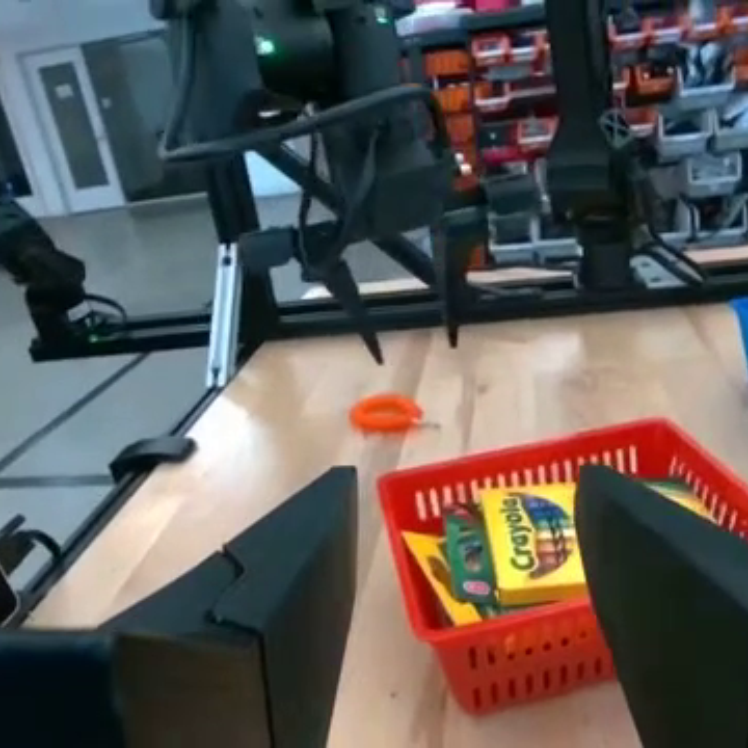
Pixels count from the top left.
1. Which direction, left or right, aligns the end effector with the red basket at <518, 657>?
right
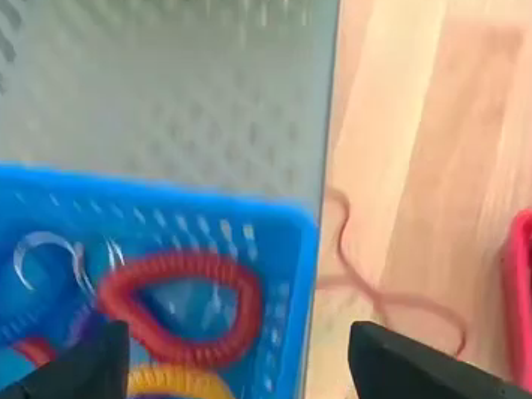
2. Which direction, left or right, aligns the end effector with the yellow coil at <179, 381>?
left
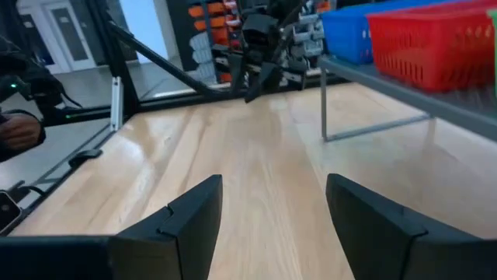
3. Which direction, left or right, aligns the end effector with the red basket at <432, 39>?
right
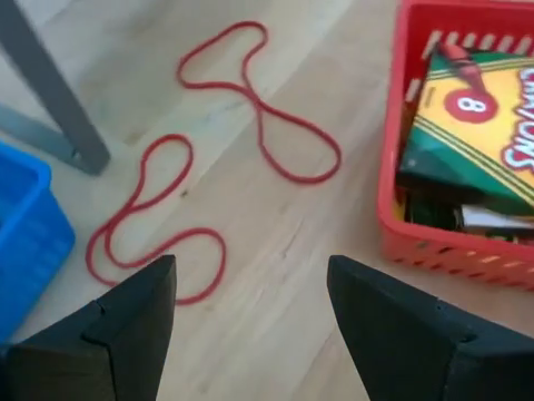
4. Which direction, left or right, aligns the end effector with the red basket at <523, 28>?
right
